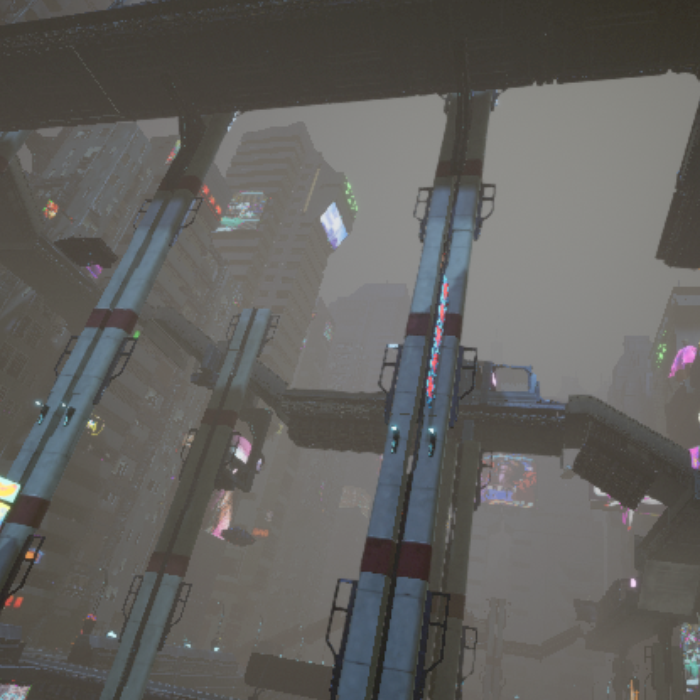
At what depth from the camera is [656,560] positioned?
40.5 metres

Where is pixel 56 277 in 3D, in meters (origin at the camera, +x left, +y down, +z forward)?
(22.84, -5.53, 45.79)

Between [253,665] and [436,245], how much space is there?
33.0 m

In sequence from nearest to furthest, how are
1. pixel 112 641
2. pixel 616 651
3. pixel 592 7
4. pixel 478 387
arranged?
pixel 592 7, pixel 478 387, pixel 112 641, pixel 616 651

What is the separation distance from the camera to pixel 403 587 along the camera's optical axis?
16.2 m

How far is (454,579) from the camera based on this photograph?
83.7ft

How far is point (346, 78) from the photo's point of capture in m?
28.3

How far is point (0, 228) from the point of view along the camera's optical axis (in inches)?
1692

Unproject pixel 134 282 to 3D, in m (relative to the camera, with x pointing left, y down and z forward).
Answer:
(10.23, -3.14, 27.55)

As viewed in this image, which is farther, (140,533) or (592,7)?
(140,533)

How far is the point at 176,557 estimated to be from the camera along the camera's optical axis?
101ft

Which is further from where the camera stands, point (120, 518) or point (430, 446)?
point (120, 518)

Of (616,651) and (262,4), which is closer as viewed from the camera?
(262,4)

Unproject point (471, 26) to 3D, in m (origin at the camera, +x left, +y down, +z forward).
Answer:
(-5.59, -14.48, 24.58)

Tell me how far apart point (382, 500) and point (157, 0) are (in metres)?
26.6

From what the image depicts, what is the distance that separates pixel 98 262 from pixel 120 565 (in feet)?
130

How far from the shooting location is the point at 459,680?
76.8 feet

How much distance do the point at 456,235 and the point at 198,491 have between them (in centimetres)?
2122

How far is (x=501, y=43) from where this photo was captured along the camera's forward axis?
2481 centimetres

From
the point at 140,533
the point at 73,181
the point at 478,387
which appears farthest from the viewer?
the point at 140,533

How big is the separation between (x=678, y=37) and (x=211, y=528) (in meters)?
77.2

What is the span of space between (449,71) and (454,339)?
14450mm

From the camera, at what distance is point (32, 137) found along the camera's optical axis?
59.2m
